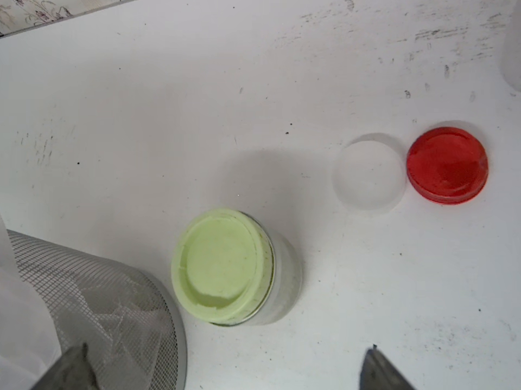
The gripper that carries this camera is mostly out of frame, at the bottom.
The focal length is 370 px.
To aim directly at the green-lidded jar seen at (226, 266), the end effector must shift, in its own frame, down.
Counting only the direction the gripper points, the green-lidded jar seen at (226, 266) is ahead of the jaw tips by 15.4 cm.
